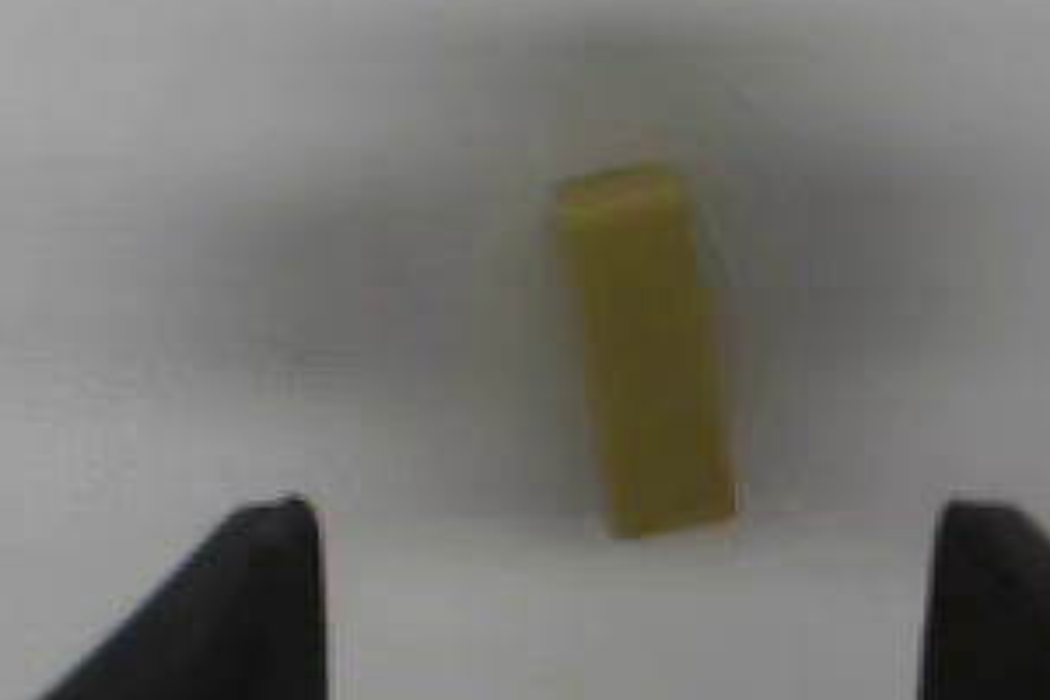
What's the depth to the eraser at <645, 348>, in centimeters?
16.3 centimeters
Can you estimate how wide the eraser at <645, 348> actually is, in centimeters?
1.4 centimeters
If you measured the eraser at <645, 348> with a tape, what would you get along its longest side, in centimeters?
3.5 centimeters
